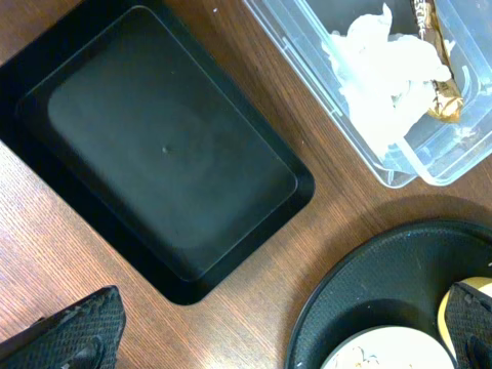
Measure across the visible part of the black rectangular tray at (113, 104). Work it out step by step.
Real size ≈ 28.1 cm
Edges: (46, 32), (247, 257)
Size in pixels = √((247 − 46)² + (257 − 32)²) = 302 px
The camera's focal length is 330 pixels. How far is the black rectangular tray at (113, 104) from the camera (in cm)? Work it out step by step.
Depth = focal length × real size / size in pixels = 330 × 28.1 / 302 = 30.7 cm
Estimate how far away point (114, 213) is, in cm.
34.2
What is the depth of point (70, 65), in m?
0.324
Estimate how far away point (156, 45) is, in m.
0.336
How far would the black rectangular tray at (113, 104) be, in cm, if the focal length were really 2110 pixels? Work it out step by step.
Depth = focal length × real size / size in pixels = 2110 × 28.1 / 302 = 196.3 cm
